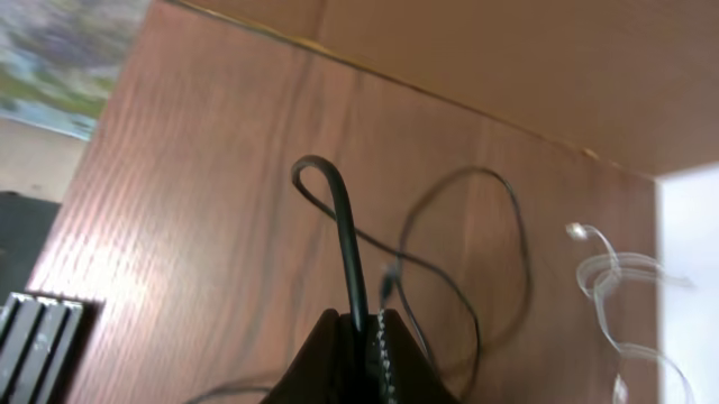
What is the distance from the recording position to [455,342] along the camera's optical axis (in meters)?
0.45

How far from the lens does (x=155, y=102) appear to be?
0.41m

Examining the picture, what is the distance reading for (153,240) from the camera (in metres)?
0.38

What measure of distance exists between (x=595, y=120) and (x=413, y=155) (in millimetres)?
250

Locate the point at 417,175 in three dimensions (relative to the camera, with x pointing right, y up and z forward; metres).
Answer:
(0.072, 0.035, 0.481)

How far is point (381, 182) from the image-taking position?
18.30 inches

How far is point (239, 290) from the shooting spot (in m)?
0.39

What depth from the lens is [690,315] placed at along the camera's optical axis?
517 mm

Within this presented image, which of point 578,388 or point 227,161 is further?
point 578,388

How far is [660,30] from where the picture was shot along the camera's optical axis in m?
0.33

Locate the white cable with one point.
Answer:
[612, 282]

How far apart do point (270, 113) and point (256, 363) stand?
28.4 centimetres

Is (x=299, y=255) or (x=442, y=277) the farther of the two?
(x=442, y=277)

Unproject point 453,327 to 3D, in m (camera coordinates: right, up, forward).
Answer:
(0.113, -0.154, 0.451)

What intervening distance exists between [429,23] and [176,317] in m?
0.41

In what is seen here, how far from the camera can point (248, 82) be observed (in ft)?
1.46

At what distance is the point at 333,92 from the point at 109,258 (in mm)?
314

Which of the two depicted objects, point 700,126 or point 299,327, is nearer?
point 299,327
